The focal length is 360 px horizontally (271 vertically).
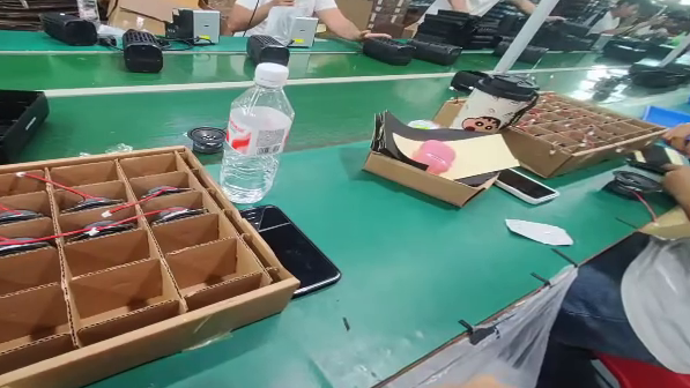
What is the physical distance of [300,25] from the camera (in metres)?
1.408

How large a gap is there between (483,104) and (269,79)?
0.454m

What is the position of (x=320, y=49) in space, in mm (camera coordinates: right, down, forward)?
(-111, -824, 1511)

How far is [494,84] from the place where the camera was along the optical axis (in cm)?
65.1

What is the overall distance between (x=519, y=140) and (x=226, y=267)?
2.042 ft

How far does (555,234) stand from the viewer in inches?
23.35

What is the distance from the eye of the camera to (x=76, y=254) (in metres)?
0.266

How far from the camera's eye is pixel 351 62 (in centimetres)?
158.1

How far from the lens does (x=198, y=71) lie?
125.8 centimetres

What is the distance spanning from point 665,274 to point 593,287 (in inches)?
4.39

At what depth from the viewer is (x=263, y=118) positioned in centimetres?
35.4

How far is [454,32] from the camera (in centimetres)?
192.2

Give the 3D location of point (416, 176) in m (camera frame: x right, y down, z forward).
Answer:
(0.097, -0.036, 0.572)

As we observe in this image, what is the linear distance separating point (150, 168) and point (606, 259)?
91.8 cm

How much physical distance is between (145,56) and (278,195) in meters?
0.680

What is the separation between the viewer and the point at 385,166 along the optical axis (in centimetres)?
57.8

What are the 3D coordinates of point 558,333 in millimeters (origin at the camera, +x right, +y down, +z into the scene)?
(387, 349, 834)
